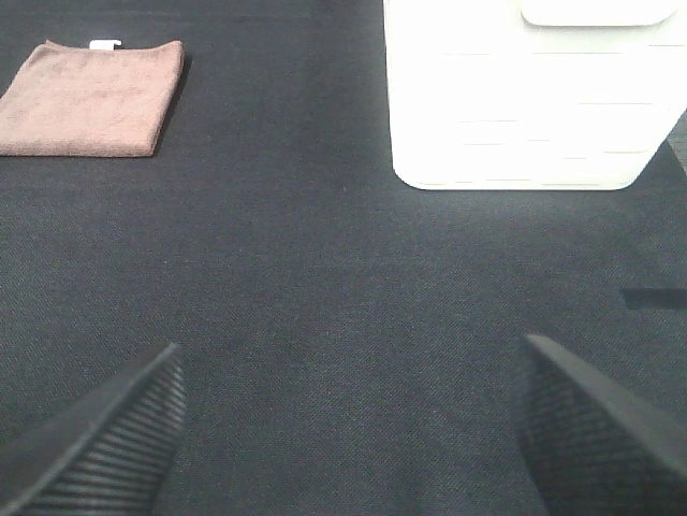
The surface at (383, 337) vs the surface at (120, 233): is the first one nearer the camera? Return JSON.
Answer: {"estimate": true}
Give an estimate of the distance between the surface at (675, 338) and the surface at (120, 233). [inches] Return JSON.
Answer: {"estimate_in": 17.2}
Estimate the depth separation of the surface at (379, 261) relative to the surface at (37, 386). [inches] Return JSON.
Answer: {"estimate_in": 2.6}
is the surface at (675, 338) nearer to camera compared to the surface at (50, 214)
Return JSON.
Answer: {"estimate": true}
